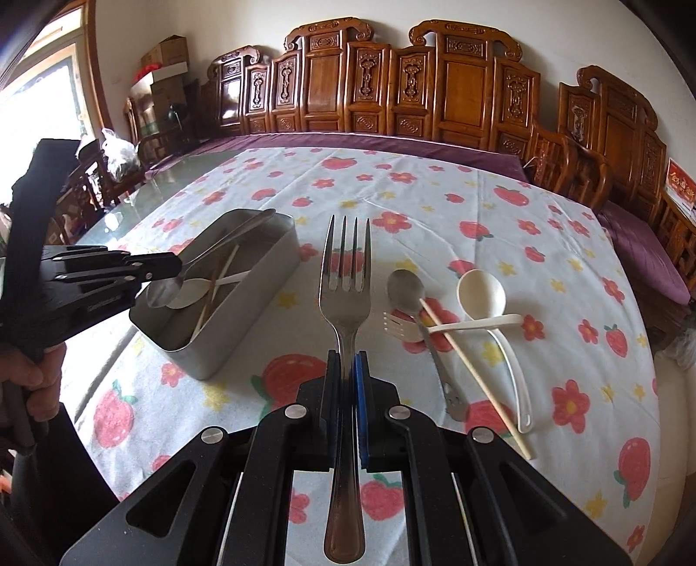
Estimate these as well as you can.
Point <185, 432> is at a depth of 19.0 centimeters.
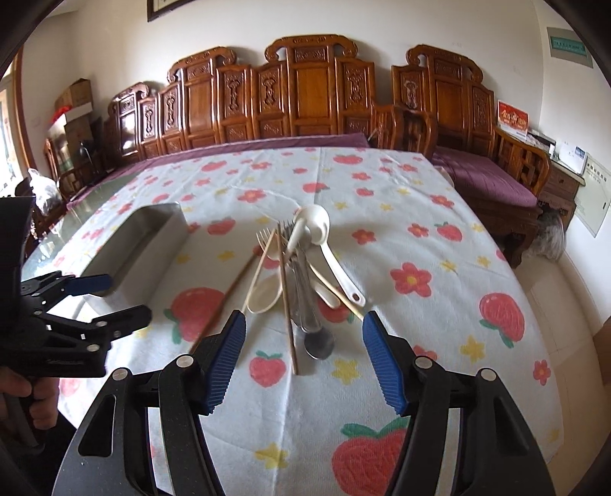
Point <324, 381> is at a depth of 19.0 centimeters.
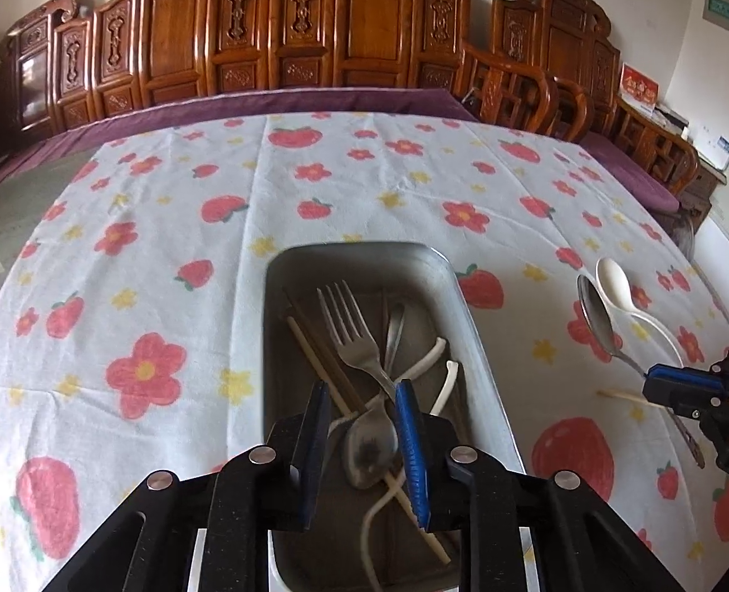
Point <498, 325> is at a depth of 26.6 centimeters.
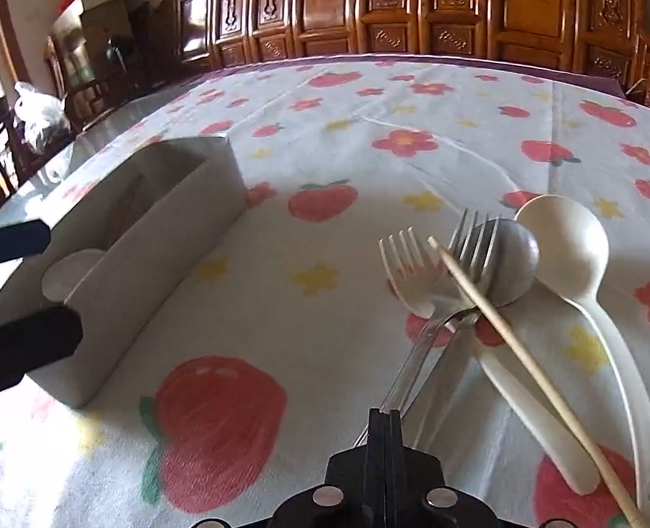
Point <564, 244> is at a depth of 17.5 centimeters.
